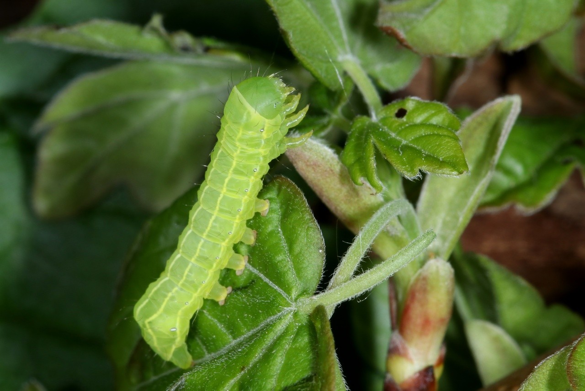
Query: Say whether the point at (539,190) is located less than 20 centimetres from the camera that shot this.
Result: Yes.
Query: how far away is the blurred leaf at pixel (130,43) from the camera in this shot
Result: 9.6 centimetres.
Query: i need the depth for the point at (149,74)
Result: 12.2 centimetres.
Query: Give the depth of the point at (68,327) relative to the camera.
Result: 13.4 centimetres.
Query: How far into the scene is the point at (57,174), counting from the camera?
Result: 12.8 centimetres.
